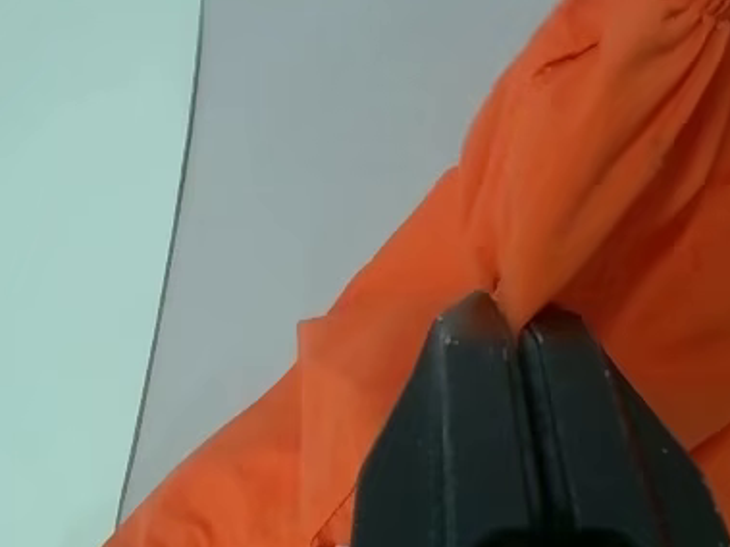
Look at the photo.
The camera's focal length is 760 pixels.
Comparing the surface at (596, 180) with the surface at (158, 214), the nearer to the camera is the surface at (596, 180).
The camera sees the surface at (497, 264) at a depth of 0.088 m.
The camera is separated from the surface at (532, 490) by 0.064 m.
The distance from the surface at (532, 490) to the surface at (158, 214) is 0.315 m.
